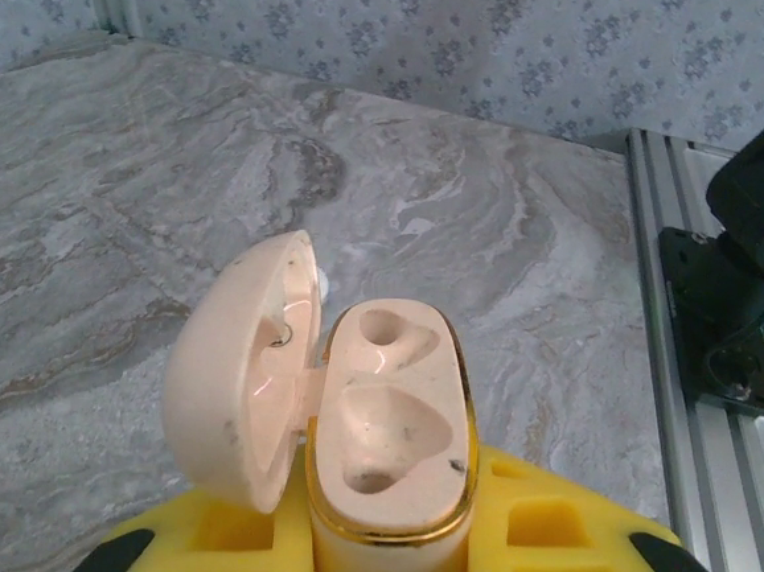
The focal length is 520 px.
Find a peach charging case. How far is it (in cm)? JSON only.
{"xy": [382, 412], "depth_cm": 7.5}
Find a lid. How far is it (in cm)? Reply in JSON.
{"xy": [238, 383], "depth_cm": 5.6}
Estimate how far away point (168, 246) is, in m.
0.419
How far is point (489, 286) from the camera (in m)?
0.431
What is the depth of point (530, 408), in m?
0.353
